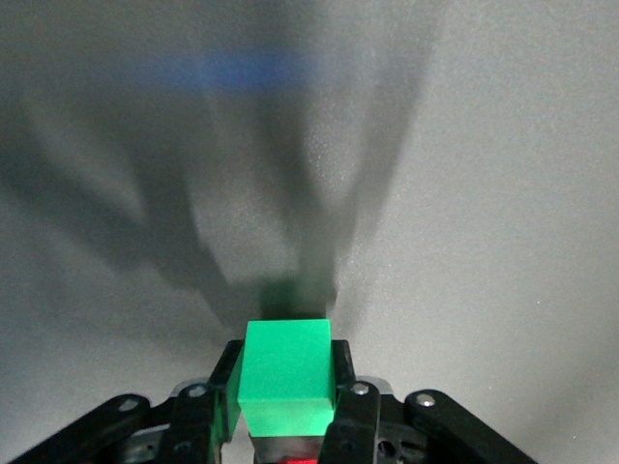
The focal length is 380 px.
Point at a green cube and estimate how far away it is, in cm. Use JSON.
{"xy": [286, 389], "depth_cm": 12.9}
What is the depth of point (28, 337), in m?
0.160
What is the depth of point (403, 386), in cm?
20.7
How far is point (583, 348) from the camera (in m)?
0.199
